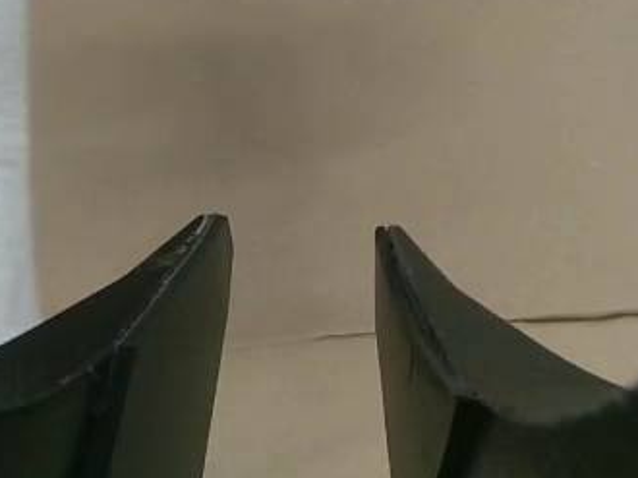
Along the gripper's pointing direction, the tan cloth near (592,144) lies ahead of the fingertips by 2.8 inches.
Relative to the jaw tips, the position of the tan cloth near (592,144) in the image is higher.
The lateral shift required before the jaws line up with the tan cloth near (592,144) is 3.4 inches to the right.
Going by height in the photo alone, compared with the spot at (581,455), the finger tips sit higher.
